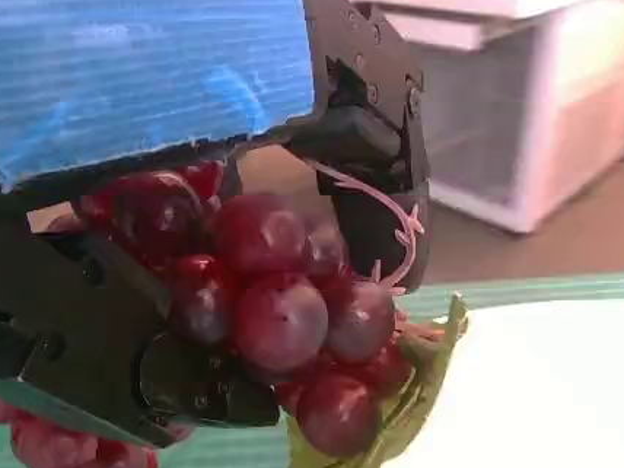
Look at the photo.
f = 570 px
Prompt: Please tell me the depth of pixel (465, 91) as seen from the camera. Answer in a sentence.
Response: The distance from the camera to pixel (465, 91) is 1.62 m.

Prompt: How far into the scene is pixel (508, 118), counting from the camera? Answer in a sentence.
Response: From the lens, pixel (508, 118) is about 1.57 m away.

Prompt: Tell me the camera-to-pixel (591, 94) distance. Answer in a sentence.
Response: In this image, the depth of pixel (591, 94) is roughly 1.68 m.

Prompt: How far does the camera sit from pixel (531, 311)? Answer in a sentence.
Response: From where the picture was taken, pixel (531, 311) is about 0.31 m away.

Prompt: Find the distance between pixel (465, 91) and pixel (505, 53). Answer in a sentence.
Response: The real-world distance between pixel (465, 91) and pixel (505, 53) is approximately 0.16 m.

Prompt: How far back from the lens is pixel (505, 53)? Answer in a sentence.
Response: The depth of pixel (505, 53) is 1.49 m.

